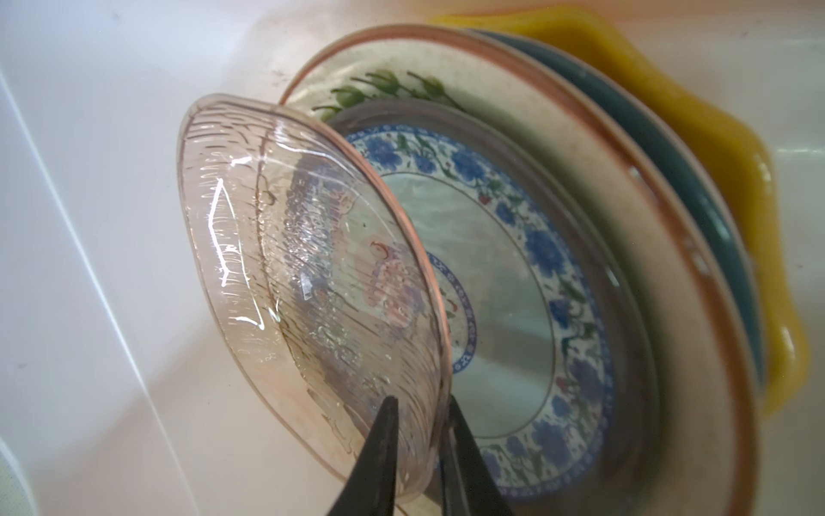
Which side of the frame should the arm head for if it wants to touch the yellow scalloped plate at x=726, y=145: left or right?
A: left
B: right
B
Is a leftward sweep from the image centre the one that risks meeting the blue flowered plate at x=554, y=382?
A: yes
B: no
B
